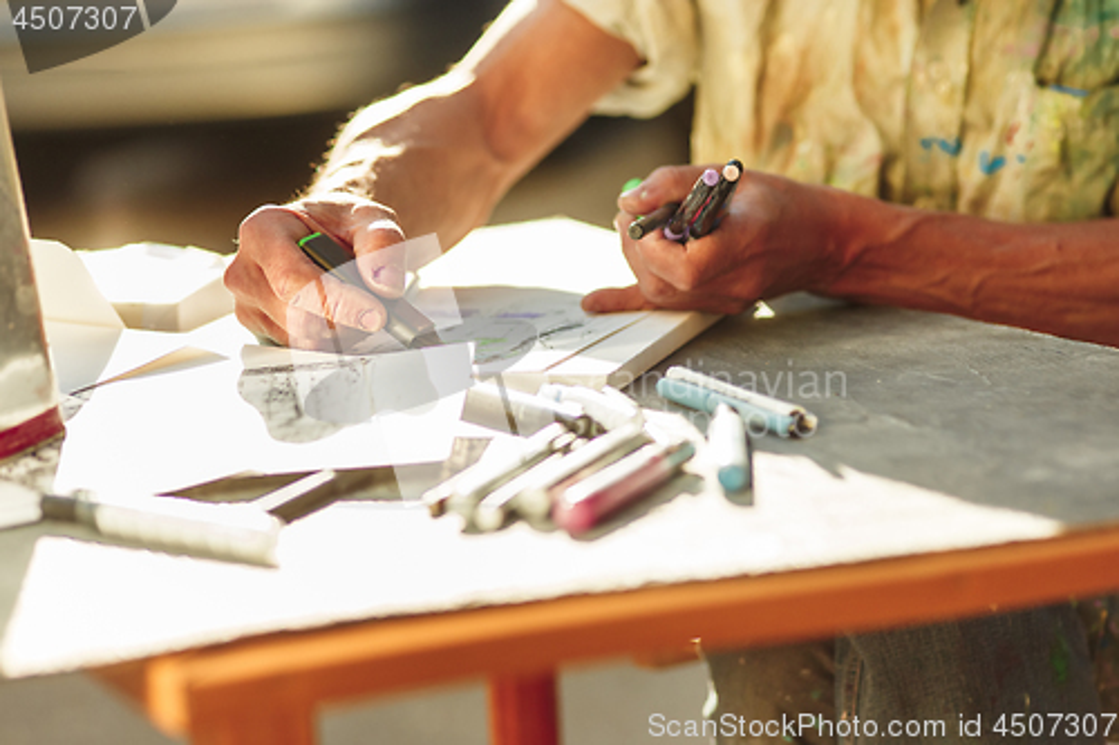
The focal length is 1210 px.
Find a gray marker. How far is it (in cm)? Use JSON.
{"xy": [395, 309], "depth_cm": 86.4}
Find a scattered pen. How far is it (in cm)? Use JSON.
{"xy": [175, 524], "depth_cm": 60.9}
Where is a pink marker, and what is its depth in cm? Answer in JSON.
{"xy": [618, 486], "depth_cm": 62.6}
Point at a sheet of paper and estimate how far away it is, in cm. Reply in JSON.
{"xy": [267, 417], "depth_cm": 75.8}
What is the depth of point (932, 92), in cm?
116.0
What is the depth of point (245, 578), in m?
0.582
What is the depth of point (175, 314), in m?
0.991
